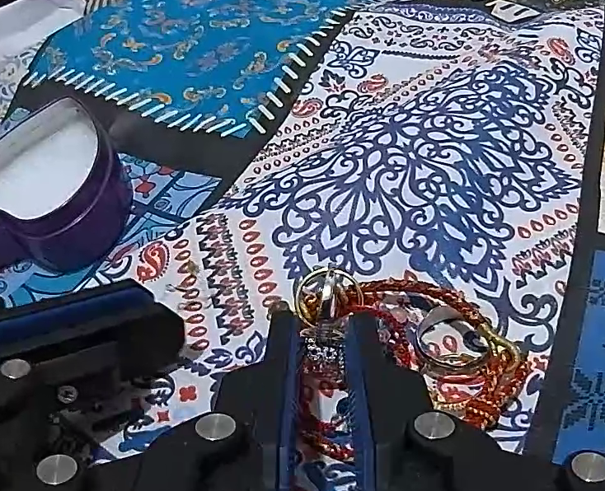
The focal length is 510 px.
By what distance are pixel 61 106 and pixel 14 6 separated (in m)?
0.783

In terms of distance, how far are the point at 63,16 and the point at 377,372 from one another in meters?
0.987

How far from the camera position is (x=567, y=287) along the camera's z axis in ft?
0.439

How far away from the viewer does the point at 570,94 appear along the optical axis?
189mm

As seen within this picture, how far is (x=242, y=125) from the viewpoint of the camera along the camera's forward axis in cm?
26.7

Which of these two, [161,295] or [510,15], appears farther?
[510,15]

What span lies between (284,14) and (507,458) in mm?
322

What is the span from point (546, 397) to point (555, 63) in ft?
0.505

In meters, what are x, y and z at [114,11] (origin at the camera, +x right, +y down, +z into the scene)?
(-0.145, -0.176, 0.340)

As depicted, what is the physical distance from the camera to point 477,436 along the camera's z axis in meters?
0.077

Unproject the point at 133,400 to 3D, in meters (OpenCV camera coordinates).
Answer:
(-0.045, 0.042, 0.128)

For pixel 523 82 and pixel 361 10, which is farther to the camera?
pixel 361 10

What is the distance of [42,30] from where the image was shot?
0.782 meters

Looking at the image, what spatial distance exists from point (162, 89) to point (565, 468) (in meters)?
0.294

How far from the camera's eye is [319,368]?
0.126 meters

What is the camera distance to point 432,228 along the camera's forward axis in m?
0.153

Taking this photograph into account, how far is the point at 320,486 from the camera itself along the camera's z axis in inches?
4.06

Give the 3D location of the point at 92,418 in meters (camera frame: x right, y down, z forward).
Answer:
(-0.056, 0.047, 0.123)

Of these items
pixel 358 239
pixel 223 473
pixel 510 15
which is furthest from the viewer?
pixel 510 15

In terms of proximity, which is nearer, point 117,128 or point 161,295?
point 161,295

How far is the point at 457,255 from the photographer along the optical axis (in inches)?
5.77

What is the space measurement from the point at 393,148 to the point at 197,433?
0.418ft

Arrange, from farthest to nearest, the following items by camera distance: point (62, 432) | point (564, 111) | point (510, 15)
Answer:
point (510, 15) → point (564, 111) → point (62, 432)
